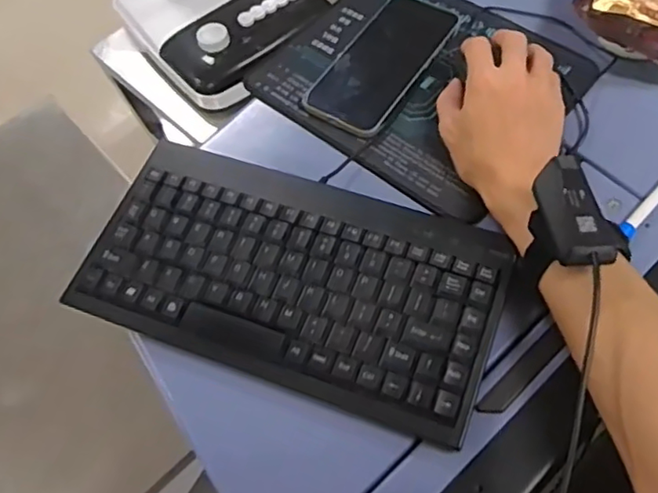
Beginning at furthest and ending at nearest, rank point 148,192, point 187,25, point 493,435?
point 187,25 > point 148,192 > point 493,435

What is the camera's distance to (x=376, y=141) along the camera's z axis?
0.500 meters

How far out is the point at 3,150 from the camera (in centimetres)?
93.9

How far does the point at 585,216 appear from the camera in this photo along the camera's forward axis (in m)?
0.340

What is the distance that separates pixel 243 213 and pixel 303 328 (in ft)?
0.332

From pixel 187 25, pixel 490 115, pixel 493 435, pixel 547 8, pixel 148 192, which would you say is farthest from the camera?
pixel 187 25

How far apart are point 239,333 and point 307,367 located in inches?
2.08

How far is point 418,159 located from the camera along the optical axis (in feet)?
1.598

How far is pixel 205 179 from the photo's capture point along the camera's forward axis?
1.555 ft

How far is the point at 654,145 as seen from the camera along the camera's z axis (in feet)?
1.492

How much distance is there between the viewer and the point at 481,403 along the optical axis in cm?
39.0

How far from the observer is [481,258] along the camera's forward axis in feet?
1.344

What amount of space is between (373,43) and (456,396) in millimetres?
320

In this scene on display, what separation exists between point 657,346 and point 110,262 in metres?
0.363

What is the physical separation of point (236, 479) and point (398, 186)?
23.6 centimetres

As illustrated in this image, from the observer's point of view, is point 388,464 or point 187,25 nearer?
point 388,464

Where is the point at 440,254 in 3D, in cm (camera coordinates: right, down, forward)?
(7.8, 0.5, 41.7)

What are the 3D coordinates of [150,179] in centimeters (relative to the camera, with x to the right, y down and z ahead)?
(-13.5, -5.3, 48.3)

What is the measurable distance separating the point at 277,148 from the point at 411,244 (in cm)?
15.5

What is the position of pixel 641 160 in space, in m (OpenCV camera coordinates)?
(0.247, -0.068, 0.453)

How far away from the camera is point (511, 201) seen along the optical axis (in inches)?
16.51

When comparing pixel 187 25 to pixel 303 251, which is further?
pixel 187 25

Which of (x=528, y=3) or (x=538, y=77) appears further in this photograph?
(x=528, y=3)
